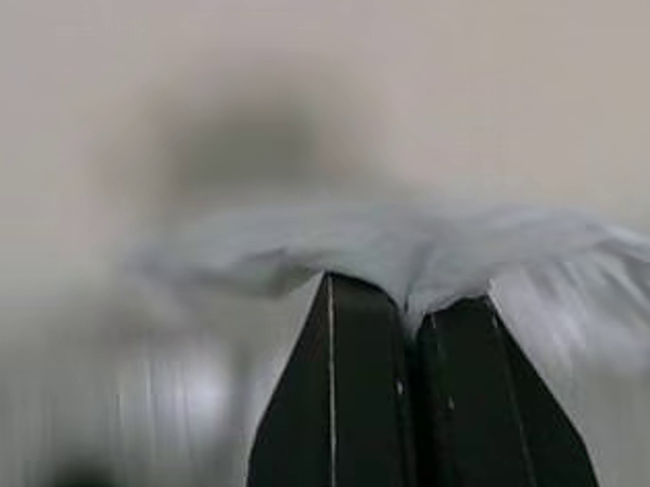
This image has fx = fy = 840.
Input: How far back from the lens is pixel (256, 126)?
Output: About 272 millimeters
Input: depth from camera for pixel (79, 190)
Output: About 271 millimeters
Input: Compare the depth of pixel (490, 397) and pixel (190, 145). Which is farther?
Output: Pixel (190, 145)
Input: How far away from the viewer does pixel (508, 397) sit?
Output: About 78 millimeters
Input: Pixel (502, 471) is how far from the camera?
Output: About 72 millimeters
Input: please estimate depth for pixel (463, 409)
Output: About 77 millimeters
